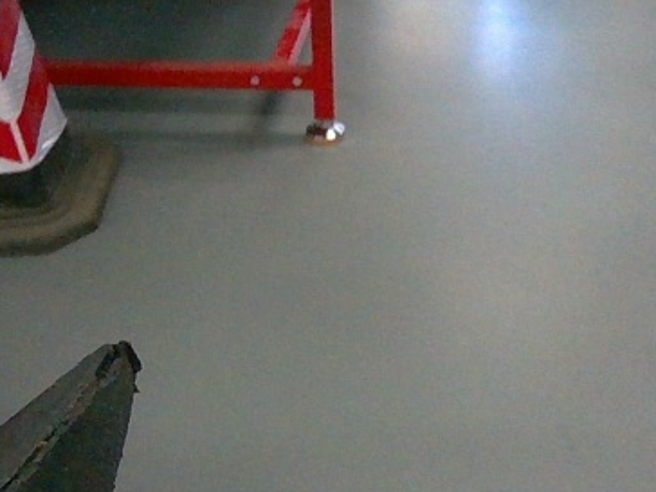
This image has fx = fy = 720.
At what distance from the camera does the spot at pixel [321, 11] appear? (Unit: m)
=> It's 1.277m away.
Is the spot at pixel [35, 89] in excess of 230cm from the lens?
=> no
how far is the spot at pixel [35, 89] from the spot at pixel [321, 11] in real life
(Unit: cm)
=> Roughly 50.5cm in a straight line.
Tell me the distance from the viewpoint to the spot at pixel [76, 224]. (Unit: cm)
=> It's roughly 115.2cm from the lens.
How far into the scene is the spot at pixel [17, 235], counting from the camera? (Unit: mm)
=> The depth is 1125mm.
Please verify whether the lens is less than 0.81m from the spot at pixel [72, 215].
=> no
